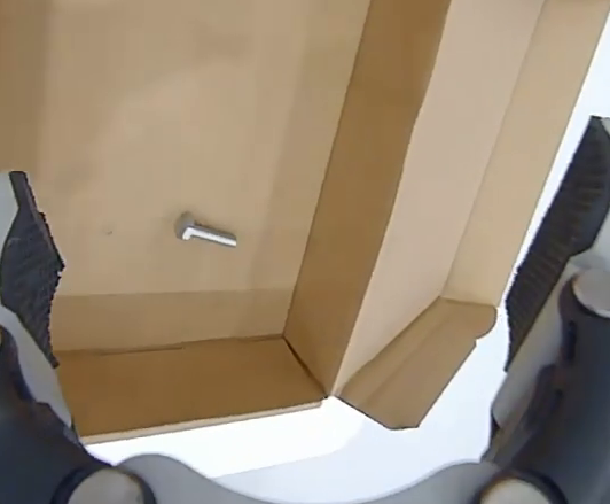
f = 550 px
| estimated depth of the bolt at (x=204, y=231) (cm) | 35.0 |
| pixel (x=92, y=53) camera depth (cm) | 27.4 |
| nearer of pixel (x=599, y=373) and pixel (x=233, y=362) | pixel (x=599, y=373) |
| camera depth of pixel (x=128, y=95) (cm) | 29.4 |
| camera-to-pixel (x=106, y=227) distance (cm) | 32.9 |
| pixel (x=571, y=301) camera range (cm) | 8.4 |
